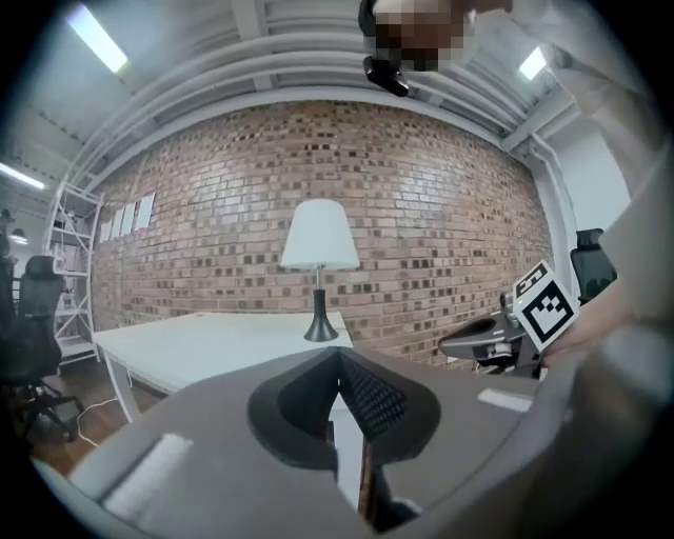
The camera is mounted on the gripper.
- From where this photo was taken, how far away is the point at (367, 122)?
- Depth: 95.0 cm.
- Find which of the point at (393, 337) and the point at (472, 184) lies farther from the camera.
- Probably the point at (472, 184).
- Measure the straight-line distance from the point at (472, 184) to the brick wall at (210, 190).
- It comes to 196.0 cm.
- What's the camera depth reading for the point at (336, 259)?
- Looks like 34.8 cm.
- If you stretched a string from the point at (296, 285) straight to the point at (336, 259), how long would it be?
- About 51.8 cm apart.
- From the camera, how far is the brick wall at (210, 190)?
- It's 81.0 cm away.
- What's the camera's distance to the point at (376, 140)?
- Estimated at 93.6 cm.
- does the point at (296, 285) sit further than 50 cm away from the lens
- yes
